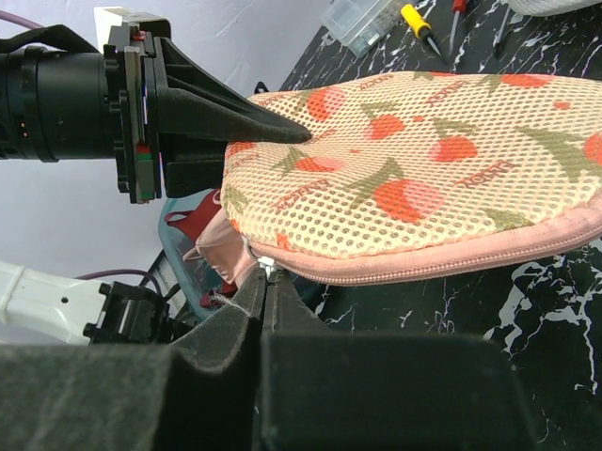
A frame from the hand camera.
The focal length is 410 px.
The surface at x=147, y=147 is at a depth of 20 centimeters.
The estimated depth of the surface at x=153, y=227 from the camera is 74 centimeters.
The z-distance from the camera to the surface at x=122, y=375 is 3 centimeters.
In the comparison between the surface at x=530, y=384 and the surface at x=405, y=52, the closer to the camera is the surface at x=530, y=384.
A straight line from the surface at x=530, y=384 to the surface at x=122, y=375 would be 28 centimeters long.
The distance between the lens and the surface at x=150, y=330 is 44 centimeters.
